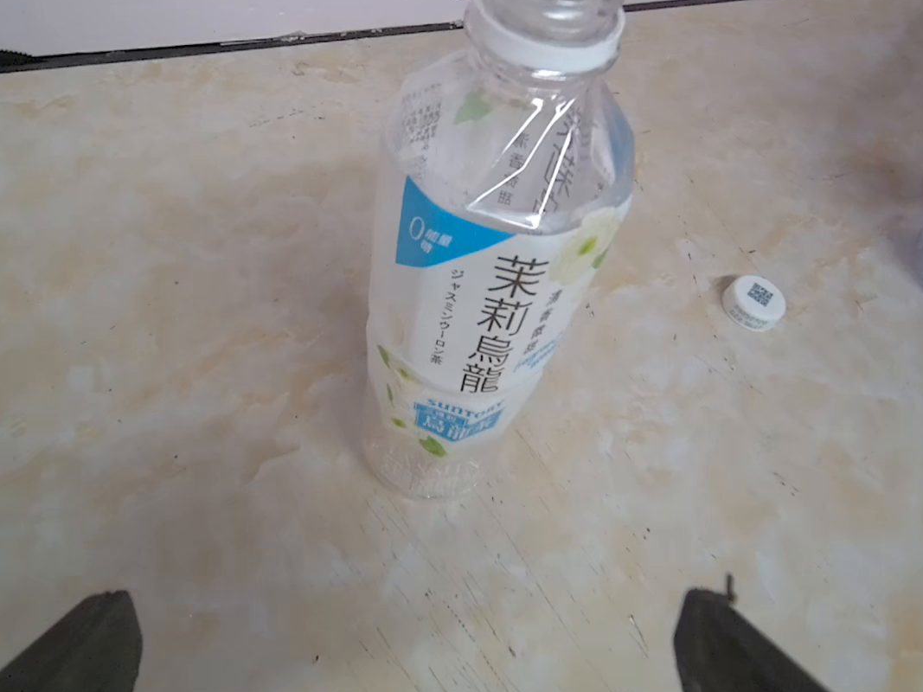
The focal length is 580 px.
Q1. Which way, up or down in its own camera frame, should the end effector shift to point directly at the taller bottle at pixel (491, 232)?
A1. Up.

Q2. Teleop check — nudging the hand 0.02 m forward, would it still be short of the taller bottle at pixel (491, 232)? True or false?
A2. True.

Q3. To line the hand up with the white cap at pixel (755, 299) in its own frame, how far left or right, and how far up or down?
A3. Right by 0.20 m / down by 0.06 m.

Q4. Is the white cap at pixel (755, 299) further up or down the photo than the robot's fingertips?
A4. Up.

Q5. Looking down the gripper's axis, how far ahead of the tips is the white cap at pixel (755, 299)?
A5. 0.23 m.

